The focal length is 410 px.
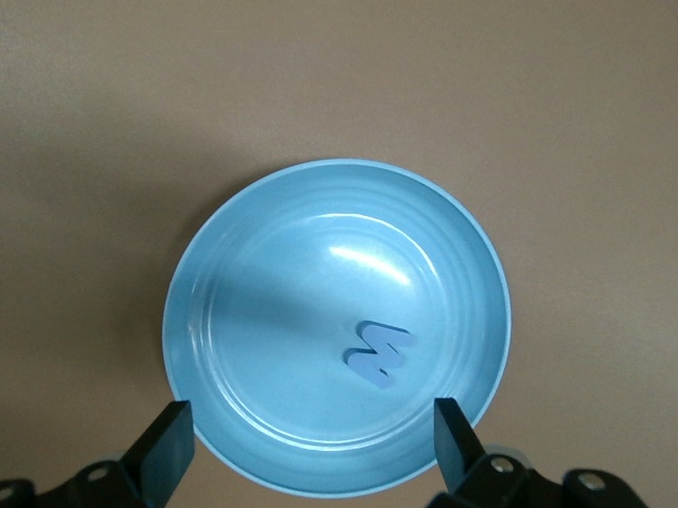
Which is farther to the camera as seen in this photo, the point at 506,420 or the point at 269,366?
the point at 506,420

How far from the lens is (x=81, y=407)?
238 mm

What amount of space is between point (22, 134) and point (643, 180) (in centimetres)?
37.1

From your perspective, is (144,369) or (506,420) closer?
(144,369)

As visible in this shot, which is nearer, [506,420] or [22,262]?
[22,262]

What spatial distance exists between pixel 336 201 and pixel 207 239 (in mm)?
74

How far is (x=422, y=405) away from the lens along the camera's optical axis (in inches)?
10.04

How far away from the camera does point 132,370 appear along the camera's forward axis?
0.239 m

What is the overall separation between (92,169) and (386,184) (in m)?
0.161

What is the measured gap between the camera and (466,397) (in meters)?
0.248

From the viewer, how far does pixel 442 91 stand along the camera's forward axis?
242 millimetres

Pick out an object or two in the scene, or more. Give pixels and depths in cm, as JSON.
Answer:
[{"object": "blue plate", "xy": [244, 275], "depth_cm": 23.5}]

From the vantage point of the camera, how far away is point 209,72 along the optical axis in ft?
0.732

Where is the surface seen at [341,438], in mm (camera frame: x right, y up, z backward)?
(0, -114, -254)

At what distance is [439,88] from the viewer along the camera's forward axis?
241 millimetres

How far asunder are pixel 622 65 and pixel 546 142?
69mm

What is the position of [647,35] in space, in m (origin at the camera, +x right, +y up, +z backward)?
(0.191, 0.138, -0.254)

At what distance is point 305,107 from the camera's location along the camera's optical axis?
9.16 inches
